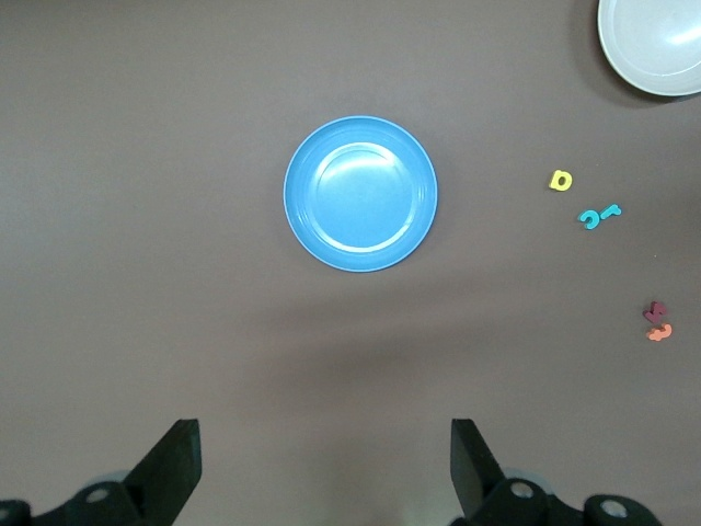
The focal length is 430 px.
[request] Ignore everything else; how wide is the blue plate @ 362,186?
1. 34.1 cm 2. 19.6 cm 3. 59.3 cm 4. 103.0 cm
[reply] 2. 19.6 cm
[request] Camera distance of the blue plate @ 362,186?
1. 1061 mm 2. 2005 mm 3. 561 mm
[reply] 3. 561 mm
